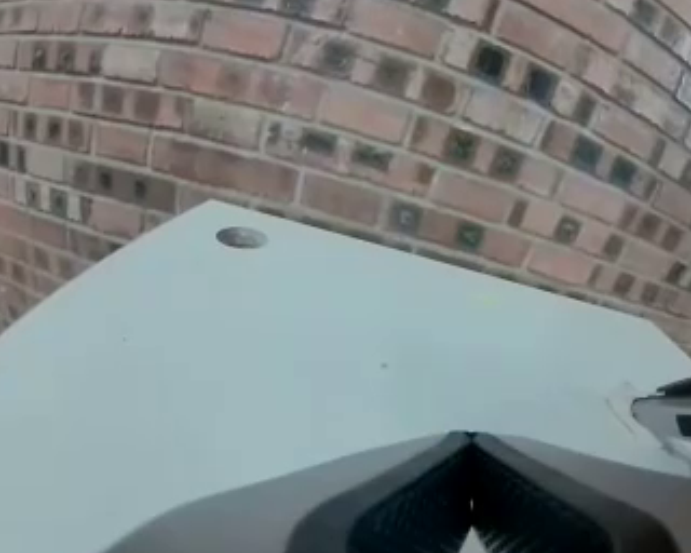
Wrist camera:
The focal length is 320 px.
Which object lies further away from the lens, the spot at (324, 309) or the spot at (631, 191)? spot at (631, 191)
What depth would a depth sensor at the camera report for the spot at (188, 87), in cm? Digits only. 42.8
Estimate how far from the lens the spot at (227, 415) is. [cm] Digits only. 19.1
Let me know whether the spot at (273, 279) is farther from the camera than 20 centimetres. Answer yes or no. yes
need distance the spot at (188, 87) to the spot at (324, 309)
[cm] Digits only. 37.5
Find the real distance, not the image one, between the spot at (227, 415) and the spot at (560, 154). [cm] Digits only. 48.7
